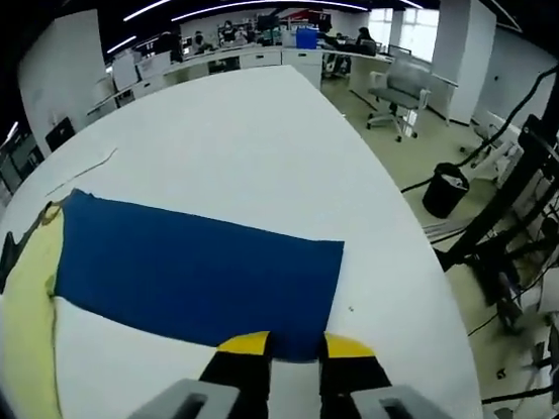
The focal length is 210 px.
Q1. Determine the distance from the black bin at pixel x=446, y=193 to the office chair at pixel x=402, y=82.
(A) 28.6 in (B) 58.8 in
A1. B

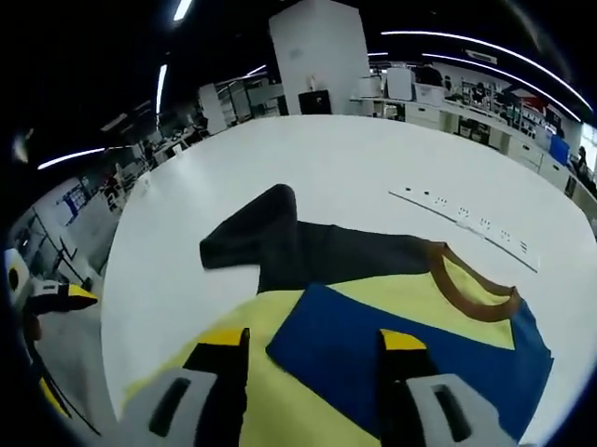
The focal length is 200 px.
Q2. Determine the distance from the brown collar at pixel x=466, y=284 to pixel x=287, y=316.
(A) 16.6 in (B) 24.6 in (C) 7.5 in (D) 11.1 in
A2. C

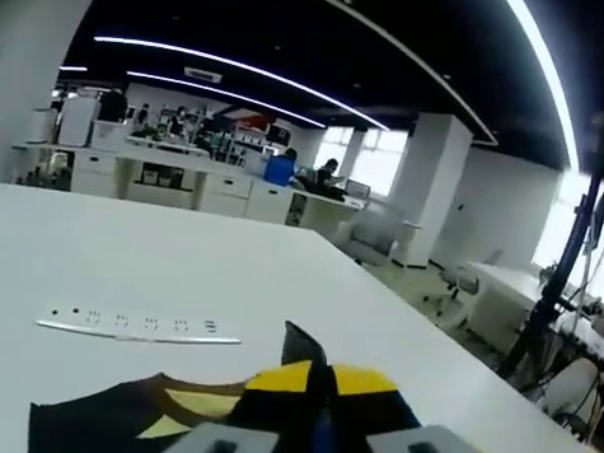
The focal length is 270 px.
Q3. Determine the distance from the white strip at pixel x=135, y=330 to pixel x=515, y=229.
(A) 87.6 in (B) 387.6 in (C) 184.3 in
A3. C

